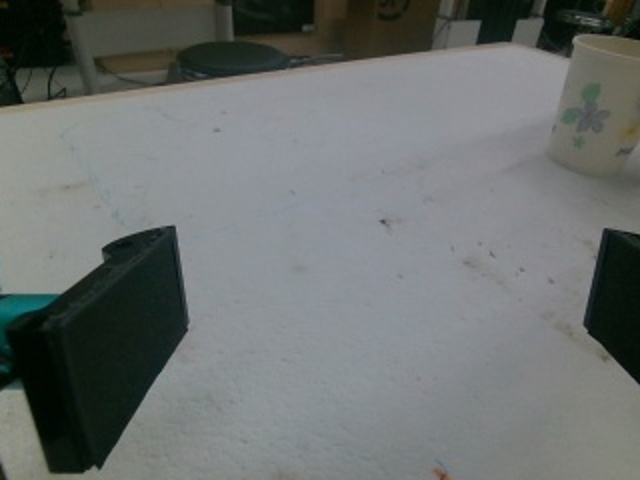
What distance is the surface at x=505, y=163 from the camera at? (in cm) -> 30.4 cm
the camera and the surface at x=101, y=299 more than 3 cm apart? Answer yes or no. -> yes
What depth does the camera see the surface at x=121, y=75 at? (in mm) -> 2029 mm
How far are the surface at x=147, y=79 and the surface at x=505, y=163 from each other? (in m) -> 2.189 m
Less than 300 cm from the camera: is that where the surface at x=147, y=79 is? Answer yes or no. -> yes
